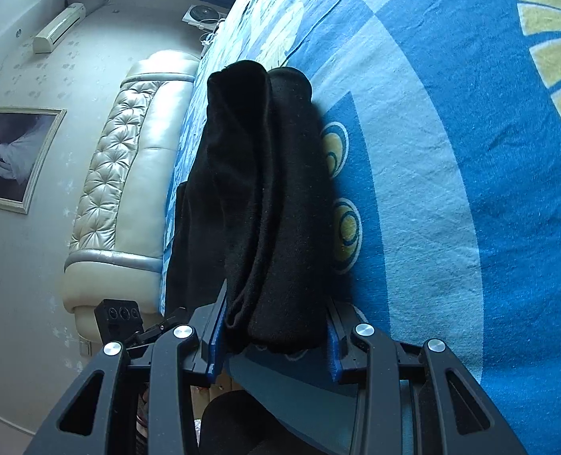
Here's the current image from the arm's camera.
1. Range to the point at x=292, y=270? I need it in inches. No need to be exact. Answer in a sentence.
From the lens, the point at x=292, y=270 is about 3in away.
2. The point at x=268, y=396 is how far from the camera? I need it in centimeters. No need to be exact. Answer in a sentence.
The z-distance from the camera to the point at x=268, y=396 is 15cm.
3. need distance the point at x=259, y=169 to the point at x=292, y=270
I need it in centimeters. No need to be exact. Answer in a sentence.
As the crow flies, the point at x=259, y=169 to the point at x=292, y=270 is 5cm.
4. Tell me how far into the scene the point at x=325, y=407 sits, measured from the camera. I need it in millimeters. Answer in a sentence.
The distance from the camera to the point at x=325, y=407 is 99mm.
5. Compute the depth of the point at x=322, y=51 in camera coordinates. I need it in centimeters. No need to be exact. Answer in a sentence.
Measured from the camera, the point at x=322, y=51 is 15cm away.
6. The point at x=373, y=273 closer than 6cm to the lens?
nope
